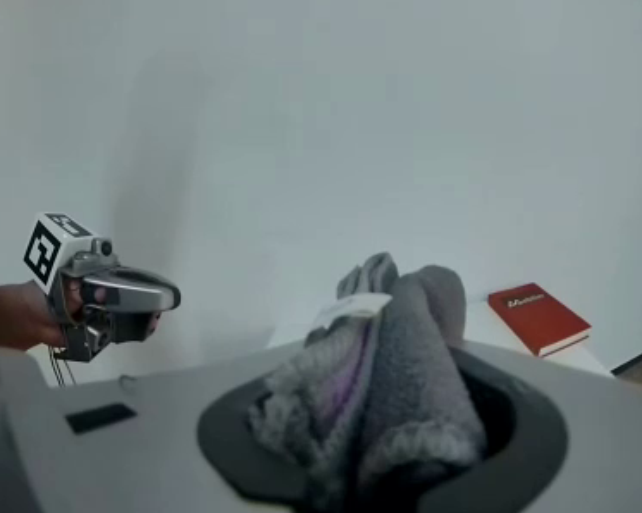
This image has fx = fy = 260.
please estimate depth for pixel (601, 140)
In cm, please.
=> 45.3cm
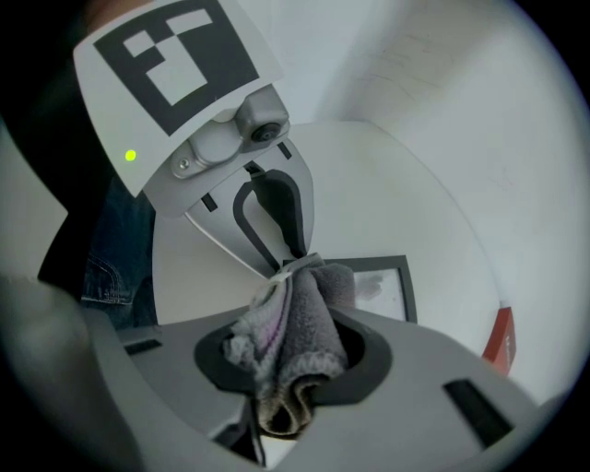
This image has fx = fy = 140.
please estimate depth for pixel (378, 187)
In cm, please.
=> 21.8cm
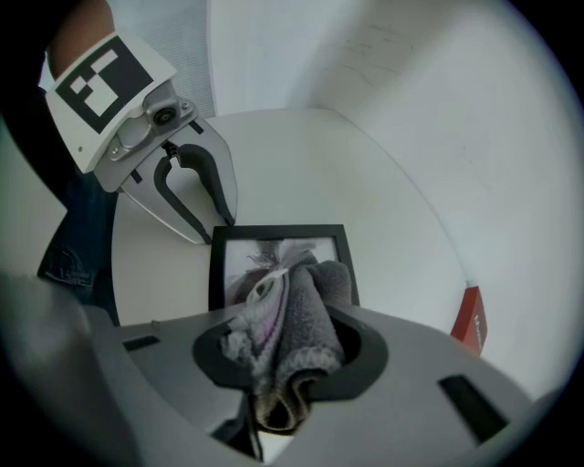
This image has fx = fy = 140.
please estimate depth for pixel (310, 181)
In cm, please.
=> 21.0cm
